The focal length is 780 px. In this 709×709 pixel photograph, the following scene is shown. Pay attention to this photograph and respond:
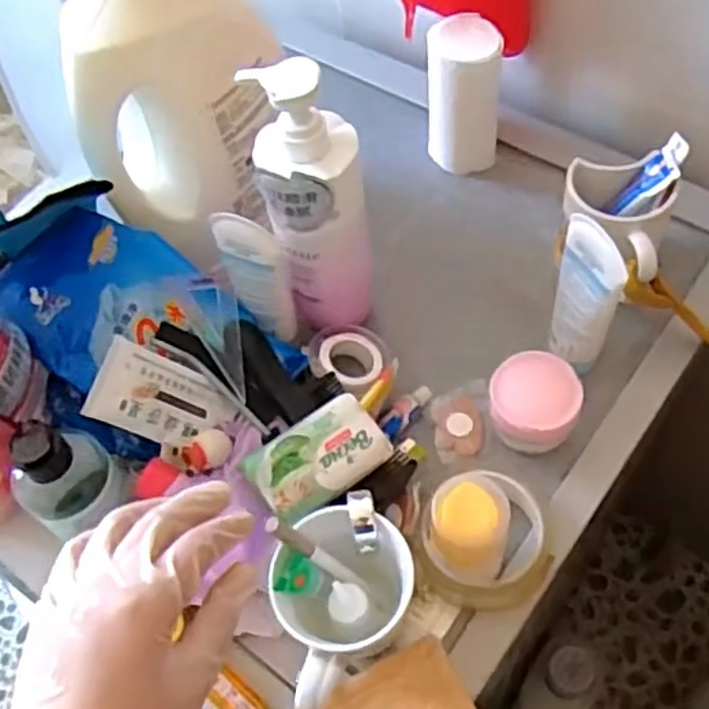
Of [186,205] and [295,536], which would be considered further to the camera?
[186,205]

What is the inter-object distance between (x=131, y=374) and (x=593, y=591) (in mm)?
989

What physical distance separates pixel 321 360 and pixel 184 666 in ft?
1.000

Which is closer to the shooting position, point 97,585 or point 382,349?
point 97,585

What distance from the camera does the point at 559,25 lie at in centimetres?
72.6

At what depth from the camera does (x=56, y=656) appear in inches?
12.25

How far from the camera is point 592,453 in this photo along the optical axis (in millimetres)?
567

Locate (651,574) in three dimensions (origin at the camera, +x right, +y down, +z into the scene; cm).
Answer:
(49.4, 36.6, 129.3)

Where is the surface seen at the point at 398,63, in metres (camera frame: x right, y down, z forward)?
(0.048, -0.316, 0.840)

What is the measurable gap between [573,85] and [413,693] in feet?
1.896

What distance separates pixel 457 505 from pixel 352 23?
2.050 feet

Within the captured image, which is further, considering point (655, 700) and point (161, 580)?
point (655, 700)

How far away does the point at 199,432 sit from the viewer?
52.7cm

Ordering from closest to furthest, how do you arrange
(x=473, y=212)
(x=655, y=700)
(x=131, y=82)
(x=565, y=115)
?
(x=131, y=82) → (x=473, y=212) → (x=565, y=115) → (x=655, y=700)

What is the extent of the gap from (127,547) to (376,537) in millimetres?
168

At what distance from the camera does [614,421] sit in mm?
575

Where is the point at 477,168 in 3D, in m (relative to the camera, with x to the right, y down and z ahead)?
(0.115, -0.174, 0.725)

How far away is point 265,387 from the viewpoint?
552 mm

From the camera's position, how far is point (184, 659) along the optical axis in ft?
1.055

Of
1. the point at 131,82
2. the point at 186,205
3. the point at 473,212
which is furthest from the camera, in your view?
the point at 473,212

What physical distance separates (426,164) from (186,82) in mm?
265

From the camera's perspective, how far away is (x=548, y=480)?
0.560 metres

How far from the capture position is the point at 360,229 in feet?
1.858
